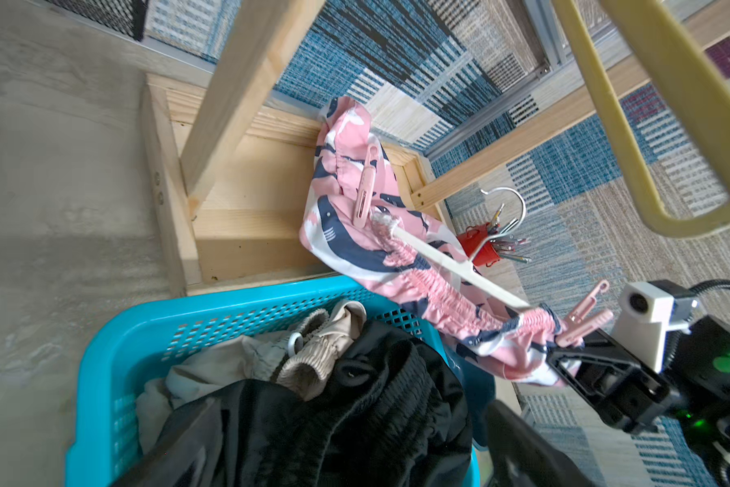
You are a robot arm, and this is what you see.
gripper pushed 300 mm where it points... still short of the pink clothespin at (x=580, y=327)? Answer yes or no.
no
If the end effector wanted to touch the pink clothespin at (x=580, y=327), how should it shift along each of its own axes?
right 0.249 m, down 0.135 m, forward 0.167 m
